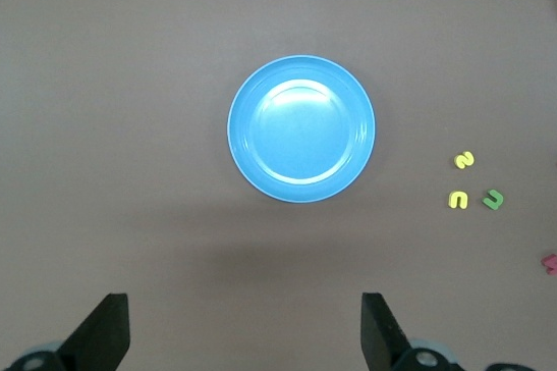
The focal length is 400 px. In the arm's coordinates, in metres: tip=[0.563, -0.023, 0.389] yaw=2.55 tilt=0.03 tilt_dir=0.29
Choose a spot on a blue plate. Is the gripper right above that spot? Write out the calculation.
Blue plate: at (300, 124)
Going straight down, the gripper lands at: (269, 166)
Offset right in the picture ≈ 0.045 m
Offset up in the picture ≈ 0.057 m
Picture right, in the arm's axes = (cos(yaw), sin(yaw)) = (cos(2.55), sin(2.55)) = (-0.830, 0.558)
Picture up, in the arm's axes = (-sin(yaw), cos(yaw)) = (-0.558, -0.830)
Move = offset right · picture right + offset up · picture up = 0.045 · (-0.830, 0.558) + 0.057 · (-0.558, -0.830) = (-0.069, -0.022) m
New position = tip + move = (0.563, -0.023) + (-0.069, -0.022) = (0.494, -0.045) m
Distance to move = √((-0.069)² + (-0.022)²) = 0.072 m
Lined up (within 0.02 m)? 0.072 ≥ 0.02, so no
